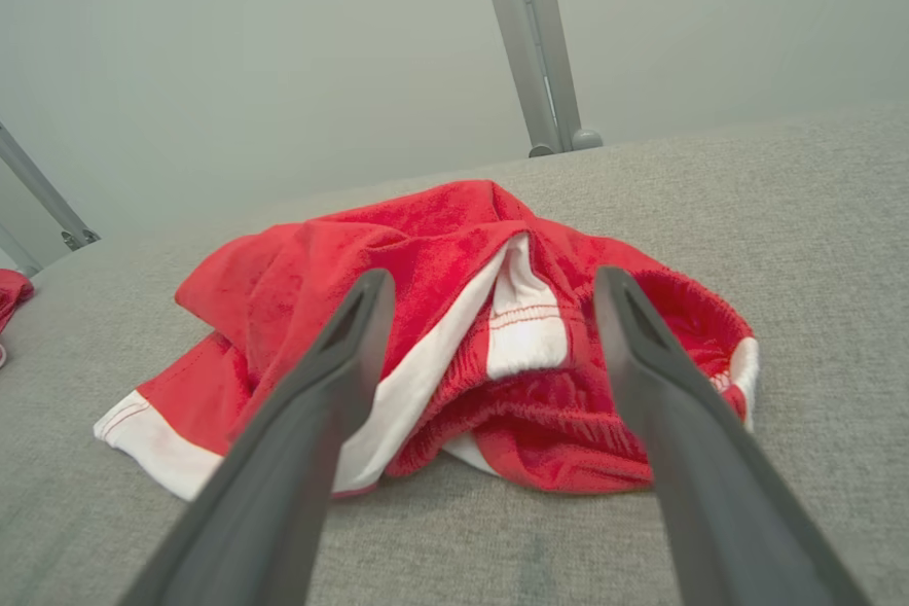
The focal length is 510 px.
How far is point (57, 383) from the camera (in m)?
0.31
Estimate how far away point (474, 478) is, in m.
0.18
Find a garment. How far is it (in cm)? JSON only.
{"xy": [472, 255], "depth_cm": 16.0}
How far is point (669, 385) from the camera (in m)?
0.08
